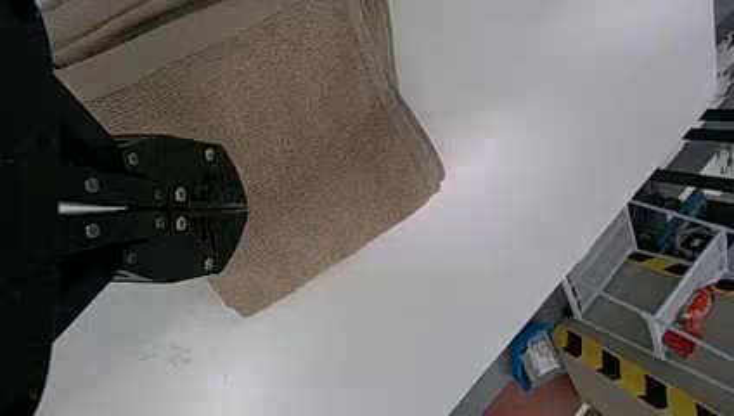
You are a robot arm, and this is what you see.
Where along the depth axis is the towel at (303, 148), counting from the camera? I need it in mm.

239 millimeters

Tell me: pixel (296, 328) or pixel (421, 293), which is nearer the camera?

pixel (296, 328)

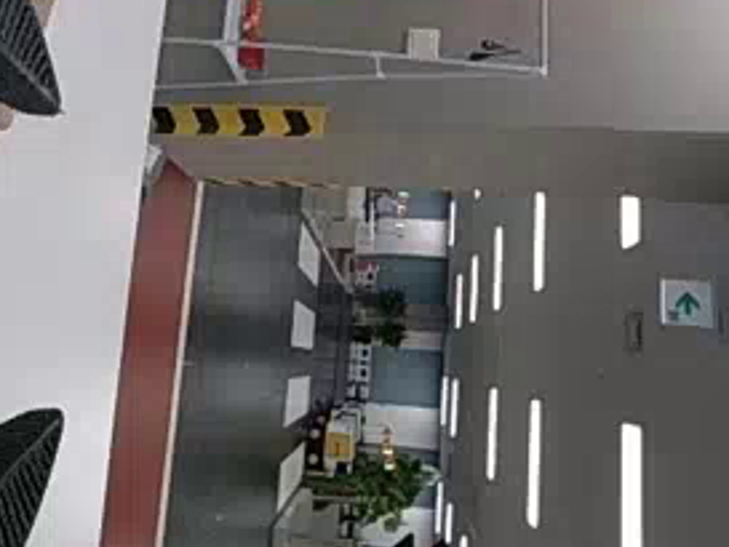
Where along the depth axis is pixel (700, 417), counting from the camera? I need it in mm.

3287 millimeters

Tell me: pixel (711, 372) or pixel (591, 478), which is nearer the camera?

pixel (711, 372)

